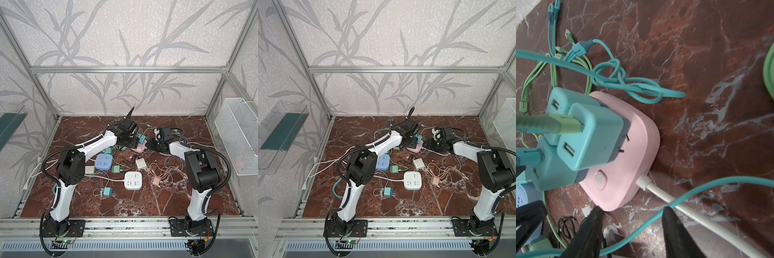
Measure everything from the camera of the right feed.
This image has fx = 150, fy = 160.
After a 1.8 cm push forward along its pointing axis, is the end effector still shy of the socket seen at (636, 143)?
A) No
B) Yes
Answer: B
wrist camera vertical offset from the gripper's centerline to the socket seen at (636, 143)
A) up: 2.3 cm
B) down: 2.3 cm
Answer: A
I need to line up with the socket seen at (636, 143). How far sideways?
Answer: right: 0.7 cm
